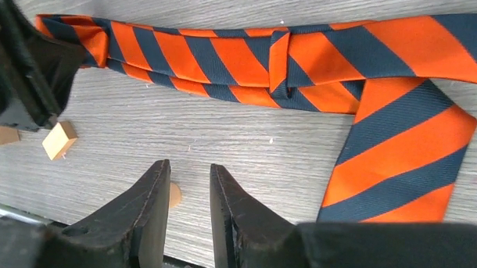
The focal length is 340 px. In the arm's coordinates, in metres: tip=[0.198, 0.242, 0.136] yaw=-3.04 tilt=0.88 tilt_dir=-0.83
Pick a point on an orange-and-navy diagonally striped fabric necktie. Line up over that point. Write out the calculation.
Orange-and-navy diagonally striped fabric necktie: at (354, 68)
Going straight down, the gripper lands at: (289, 127)
Offset right in the picture ≈ 0.044 m
Offset up in the picture ≈ 0.044 m
Picture right, in the arm's axes = (cos(yaw), sin(yaw)) = (cos(-3.04), sin(-3.04)) = (-0.995, -0.101)
Picture up, in the arm's axes = (-sin(yaw), cos(yaw)) = (0.101, -0.995)
Move = offset right × picture right + offset up × picture up = 0.044 × (-0.995, -0.101) + 0.044 × (0.101, -0.995) = (-0.039, -0.048) m
Target = tip + move = (0.198, 0.242) + (-0.039, -0.048) = (0.159, 0.194) m
Length of the move = √((-0.039)² + (-0.048)²) = 0.062 m
Lined up already (within 0.02 m)? 0.062 ≥ 0.02, so no
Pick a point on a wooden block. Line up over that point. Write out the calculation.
Wooden block: at (59, 140)
Going straight down, the gripper lands at: (289, 127)
Offset right in the picture ≈ -0.262 m
Offset up in the picture ≈ -0.042 m
Picture right, in the arm's axes = (cos(yaw), sin(yaw)) = (cos(-3.04), sin(-3.04)) = (-0.995, -0.101)
Picture up, in the arm's axes = (-sin(yaw), cos(yaw)) = (0.101, -0.995)
Move = offset right × picture right + offset up × picture up = -0.262 × (-0.995, -0.101) + (-0.042) × (0.101, -0.995) = (0.256, 0.068) m
Target = tip + move = (0.198, 0.242) + (0.256, 0.068) = (0.454, 0.310) m
Length of the move = √(0.256² + 0.068²) = 0.265 m
Lined up already (within 0.02 m)? 0.265 ≥ 0.02, so no
